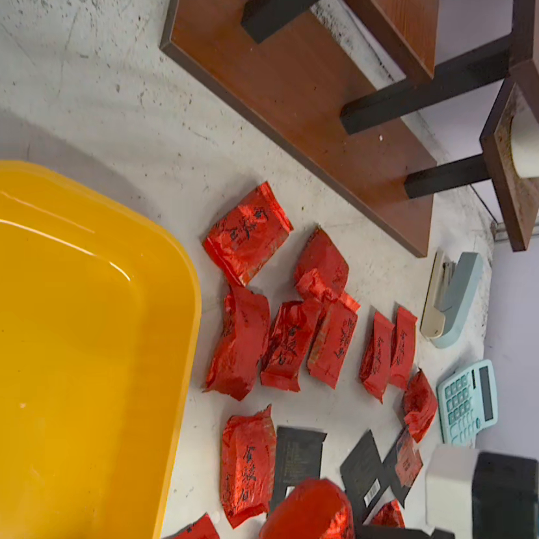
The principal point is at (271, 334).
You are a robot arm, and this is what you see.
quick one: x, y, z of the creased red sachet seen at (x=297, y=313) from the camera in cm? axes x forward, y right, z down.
(44.0, 3.5, -1.9)
